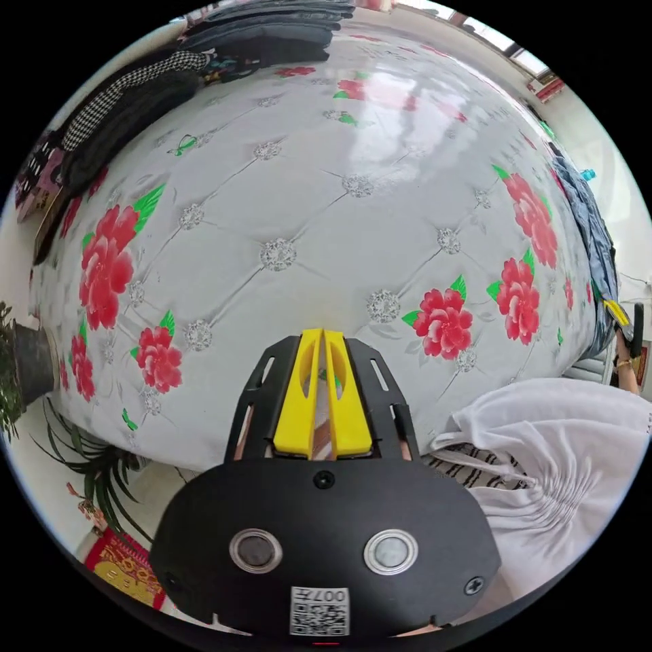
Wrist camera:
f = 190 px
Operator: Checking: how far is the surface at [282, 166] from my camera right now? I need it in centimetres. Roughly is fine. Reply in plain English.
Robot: The surface at [282, 166] sits about 15cm away.
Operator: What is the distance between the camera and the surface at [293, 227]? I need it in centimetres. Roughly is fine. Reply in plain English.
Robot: Looks like 15cm.
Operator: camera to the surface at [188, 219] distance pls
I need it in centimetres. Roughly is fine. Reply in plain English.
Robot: It's roughly 14cm from the lens.
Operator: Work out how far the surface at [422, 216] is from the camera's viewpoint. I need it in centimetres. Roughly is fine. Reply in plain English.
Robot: It's 16cm away.
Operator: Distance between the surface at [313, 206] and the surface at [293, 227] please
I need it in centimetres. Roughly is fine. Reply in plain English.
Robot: It comes to 3cm.
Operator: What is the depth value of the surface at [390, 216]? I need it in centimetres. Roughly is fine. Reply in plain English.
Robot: That's 16cm.
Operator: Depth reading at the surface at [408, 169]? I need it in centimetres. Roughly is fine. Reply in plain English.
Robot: Approximately 16cm.
